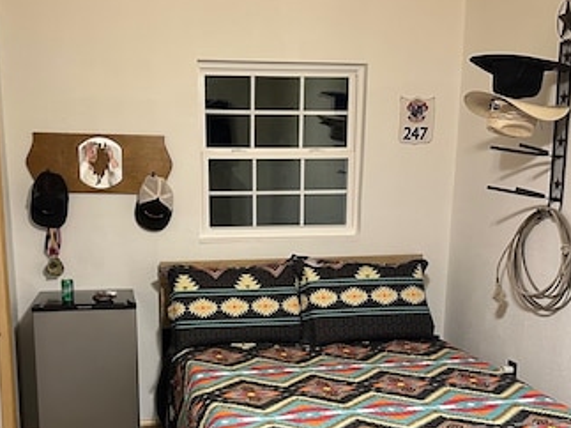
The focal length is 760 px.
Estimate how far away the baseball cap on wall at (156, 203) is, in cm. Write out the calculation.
Edges: (153, 174), (153, 233)
Actual span ≈ 29.8 cm
Apparent span = 233 - 174 = 59 px
Distance from the camera = focal length × actual span / apparent span = 760 × 29.8 / 59 = 383.9 cm
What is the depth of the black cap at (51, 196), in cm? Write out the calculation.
Edges: (48, 170), (48, 230)
Actual span ≈ 29.3 cm
Apparent span = 230 - 170 = 60 px
Distance from the camera = focal length × actual span / apparent span = 760 × 29.3 / 60 = 371.1 cm
